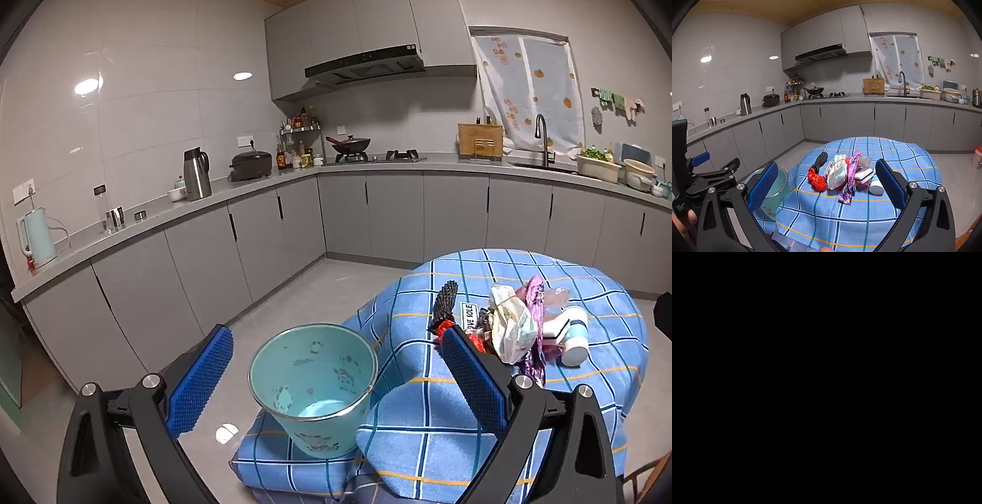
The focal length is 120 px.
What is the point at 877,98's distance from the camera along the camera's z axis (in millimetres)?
1403

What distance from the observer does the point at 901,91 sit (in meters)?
1.676

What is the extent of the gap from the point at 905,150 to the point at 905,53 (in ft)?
6.553

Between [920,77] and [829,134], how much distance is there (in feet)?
6.345

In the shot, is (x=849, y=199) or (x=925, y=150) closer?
(x=849, y=199)

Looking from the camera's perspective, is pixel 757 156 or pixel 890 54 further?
pixel 890 54

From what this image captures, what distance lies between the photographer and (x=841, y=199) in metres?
0.303

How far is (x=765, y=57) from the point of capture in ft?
5.929

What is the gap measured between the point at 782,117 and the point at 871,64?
1.731 metres

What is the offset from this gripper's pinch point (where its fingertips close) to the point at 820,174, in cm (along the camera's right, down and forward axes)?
(-2.2, 15.1, 32.2)

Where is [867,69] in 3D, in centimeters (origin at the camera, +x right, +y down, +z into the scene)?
(72.6, -100.9, 183.4)

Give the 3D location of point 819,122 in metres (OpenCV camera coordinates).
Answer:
(-0.100, -0.070, 1.962)

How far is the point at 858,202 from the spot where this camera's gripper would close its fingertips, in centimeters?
27.3

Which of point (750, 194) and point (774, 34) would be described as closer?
point (750, 194)

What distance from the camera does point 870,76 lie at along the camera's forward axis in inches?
72.85

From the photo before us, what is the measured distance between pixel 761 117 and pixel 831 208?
142.7 centimetres

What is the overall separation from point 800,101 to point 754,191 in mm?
2009

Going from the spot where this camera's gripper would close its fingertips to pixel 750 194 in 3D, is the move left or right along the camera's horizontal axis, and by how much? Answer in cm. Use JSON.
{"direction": "left", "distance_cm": 5.6}

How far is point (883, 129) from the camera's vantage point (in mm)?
1503

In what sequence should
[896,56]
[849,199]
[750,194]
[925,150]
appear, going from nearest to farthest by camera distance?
[750,194], [849,199], [925,150], [896,56]

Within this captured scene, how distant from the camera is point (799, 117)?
2061 mm

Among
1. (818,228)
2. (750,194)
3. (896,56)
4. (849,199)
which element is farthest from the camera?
(896,56)

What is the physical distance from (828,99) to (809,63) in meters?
1.099

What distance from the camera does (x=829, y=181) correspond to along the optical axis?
0.340 m

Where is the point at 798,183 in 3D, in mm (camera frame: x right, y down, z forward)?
(-98, 207, 398)

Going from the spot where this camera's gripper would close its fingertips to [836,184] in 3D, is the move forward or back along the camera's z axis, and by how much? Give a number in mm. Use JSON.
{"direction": "forward", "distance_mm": 199}

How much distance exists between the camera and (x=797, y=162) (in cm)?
161.7
